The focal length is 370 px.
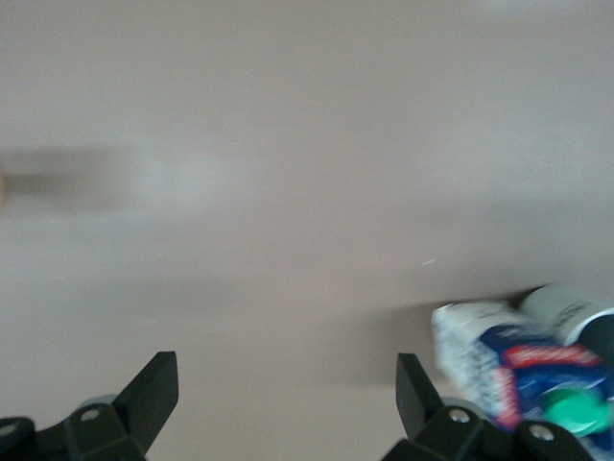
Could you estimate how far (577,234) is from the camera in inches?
16.07

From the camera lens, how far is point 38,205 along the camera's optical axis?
443mm

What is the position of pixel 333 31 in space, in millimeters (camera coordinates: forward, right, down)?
(400, 25, -220)

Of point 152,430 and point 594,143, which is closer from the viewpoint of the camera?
point 152,430

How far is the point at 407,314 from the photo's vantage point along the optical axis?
1.413 feet

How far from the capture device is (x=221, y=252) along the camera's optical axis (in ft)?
1.431

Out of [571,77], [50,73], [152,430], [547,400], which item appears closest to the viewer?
[152,430]

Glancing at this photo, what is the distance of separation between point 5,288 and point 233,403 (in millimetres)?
318

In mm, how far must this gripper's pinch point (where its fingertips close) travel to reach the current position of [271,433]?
350

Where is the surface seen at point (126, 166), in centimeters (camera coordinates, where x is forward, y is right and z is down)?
(43.1, -21.4, -7.9)

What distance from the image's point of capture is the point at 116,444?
89mm

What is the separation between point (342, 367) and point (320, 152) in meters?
0.253

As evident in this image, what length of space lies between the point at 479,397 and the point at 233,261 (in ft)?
0.932

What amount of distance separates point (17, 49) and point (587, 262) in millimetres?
688

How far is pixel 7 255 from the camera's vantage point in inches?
17.85

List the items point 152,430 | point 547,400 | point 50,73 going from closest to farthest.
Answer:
point 152,430 → point 547,400 → point 50,73

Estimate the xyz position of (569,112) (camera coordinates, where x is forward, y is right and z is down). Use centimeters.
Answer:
(39.4, 27.8, -13.0)

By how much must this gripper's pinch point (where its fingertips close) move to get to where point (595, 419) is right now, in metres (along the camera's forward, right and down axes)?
(0.071, 0.192, 0.055)

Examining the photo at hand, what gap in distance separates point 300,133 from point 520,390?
0.314m

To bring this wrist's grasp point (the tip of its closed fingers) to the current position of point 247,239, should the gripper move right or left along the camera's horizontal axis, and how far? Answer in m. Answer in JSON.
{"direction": "left", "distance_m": 0.062}

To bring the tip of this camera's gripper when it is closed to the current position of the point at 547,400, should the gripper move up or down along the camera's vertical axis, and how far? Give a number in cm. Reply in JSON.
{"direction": "down", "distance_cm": 4.8}

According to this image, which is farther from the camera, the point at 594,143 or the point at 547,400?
the point at 594,143

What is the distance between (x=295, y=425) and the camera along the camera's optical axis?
1.494 feet

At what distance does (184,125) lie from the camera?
0.422 metres

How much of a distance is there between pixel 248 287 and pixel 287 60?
260 millimetres

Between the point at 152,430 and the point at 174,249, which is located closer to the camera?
the point at 152,430

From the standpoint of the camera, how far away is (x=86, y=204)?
439 mm
